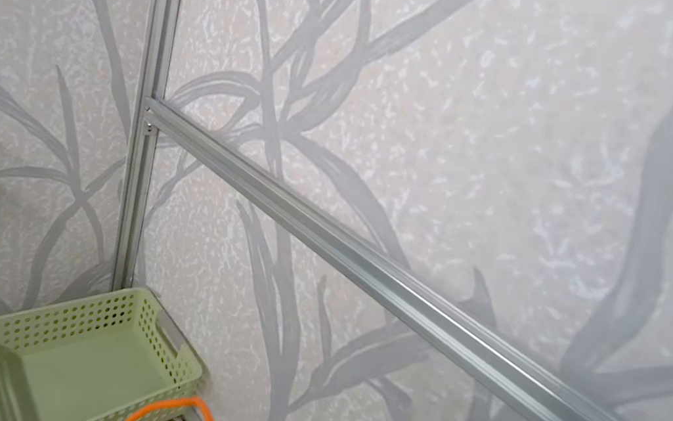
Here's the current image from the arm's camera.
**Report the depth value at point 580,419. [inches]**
The camera is 14.7 inches from point 580,419.

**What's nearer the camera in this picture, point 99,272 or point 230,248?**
Closer: point 230,248

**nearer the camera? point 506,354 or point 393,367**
Point 506,354 is nearer.

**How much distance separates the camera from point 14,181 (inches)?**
21.9 inches, roughly.

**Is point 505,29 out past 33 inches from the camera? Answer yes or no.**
No

